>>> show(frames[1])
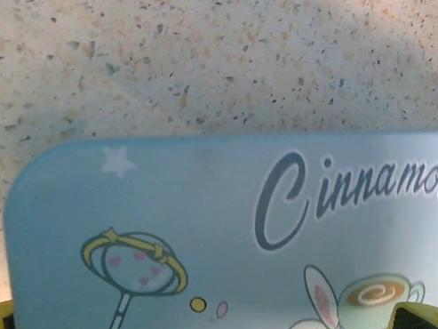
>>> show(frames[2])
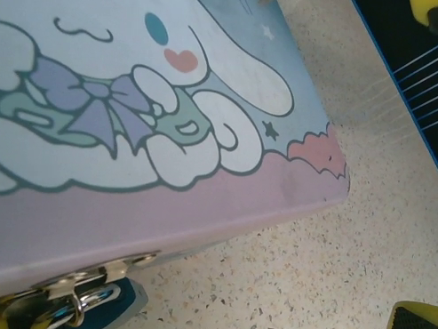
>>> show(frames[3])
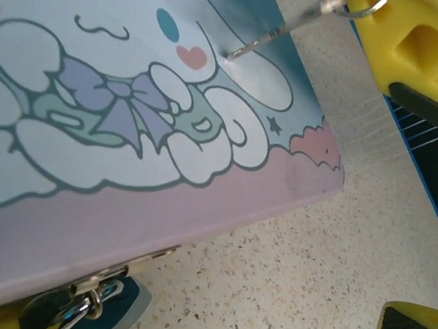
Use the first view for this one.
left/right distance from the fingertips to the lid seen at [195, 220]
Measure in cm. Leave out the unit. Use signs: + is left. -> 0.4
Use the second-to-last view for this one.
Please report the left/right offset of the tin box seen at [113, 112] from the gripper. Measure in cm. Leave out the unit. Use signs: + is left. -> 1.8
